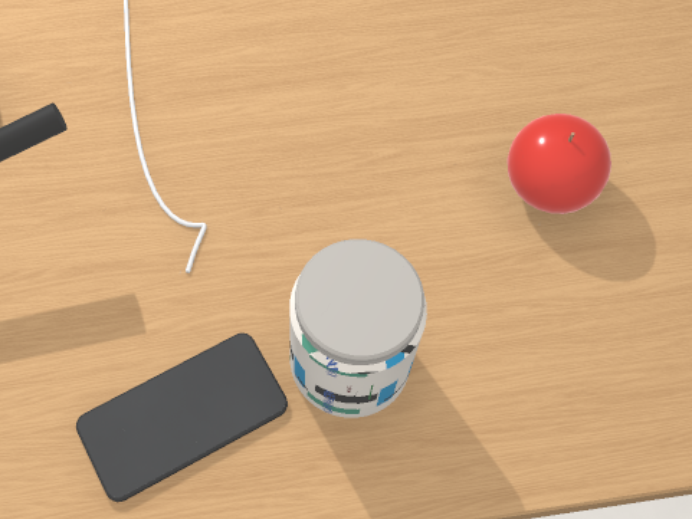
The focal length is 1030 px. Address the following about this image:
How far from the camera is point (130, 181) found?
0.831m

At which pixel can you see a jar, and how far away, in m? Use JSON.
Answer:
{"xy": [356, 327], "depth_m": 0.650}

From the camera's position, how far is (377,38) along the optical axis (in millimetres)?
898

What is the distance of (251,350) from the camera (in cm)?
77.1

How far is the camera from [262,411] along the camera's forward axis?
2.470 feet

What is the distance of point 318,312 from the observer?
65.3cm

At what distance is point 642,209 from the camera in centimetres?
84.3

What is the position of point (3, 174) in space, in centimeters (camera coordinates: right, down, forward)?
(-28.0, -6.9, 82.9)

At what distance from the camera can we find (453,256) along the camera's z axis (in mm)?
818

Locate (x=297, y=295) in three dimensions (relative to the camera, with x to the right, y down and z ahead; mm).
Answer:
(-31, 23, 658)

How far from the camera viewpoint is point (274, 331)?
78.6 cm
